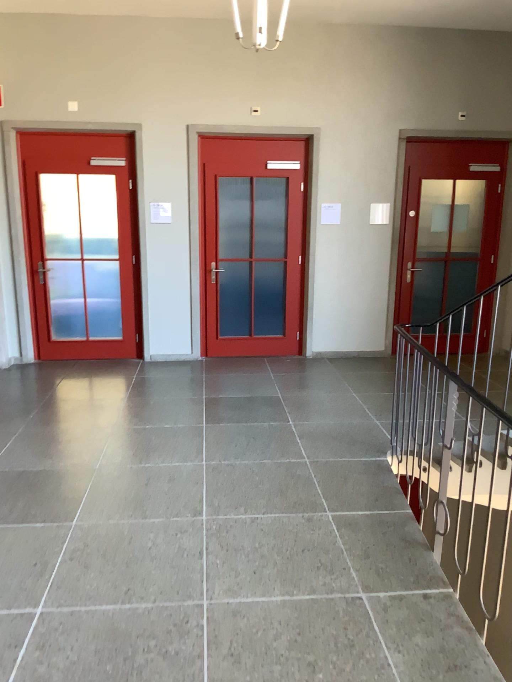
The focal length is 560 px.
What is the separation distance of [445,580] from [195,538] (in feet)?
3.97

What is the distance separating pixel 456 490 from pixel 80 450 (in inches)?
99.5

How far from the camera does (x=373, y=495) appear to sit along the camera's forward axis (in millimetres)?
3289

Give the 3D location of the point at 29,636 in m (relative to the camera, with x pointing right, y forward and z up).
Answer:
(-0.88, 2.19, -1.18)

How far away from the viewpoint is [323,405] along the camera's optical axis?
4836mm

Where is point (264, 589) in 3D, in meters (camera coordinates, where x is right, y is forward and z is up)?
(0.04, 2.48, -1.13)

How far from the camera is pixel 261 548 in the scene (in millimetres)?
2773

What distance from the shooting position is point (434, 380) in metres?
3.02

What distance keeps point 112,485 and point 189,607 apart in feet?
4.00

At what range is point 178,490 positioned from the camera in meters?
3.35

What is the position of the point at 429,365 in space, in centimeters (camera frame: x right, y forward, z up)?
(96, 308, -17)

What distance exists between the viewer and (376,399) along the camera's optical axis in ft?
16.3

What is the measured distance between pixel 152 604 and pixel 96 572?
363mm

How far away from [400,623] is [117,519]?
1526 millimetres

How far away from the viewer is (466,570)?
237 centimetres

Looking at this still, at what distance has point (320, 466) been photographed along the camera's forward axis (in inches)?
145

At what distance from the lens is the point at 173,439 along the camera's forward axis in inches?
161
